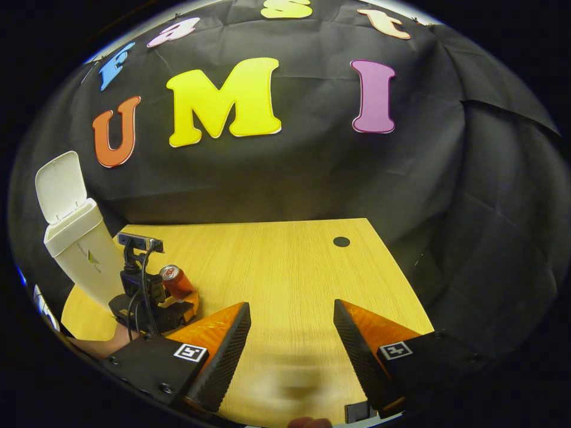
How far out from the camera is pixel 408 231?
73.0 centimetres

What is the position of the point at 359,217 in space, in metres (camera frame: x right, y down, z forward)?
(0.298, 0.014, 0.727)

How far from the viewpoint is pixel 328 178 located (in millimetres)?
617

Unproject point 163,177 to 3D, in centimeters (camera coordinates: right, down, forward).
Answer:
(-44.0, -15.3, 57.6)

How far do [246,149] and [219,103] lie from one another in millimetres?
193

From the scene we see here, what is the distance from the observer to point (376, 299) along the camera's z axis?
0.390 meters

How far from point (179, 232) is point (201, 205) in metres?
0.167

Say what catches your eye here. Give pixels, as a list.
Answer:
- garbage bin (83, 250)

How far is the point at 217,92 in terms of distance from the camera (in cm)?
43.3

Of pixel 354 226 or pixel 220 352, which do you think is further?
pixel 354 226

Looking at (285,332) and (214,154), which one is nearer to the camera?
(285,332)

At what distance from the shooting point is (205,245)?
61.4 cm

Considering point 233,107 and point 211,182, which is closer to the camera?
point 233,107

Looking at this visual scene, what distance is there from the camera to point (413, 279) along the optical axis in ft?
2.636

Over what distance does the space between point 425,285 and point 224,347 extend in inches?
40.79

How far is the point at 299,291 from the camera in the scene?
17.30 inches

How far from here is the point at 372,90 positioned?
1.406ft

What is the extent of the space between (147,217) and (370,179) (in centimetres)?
93.0
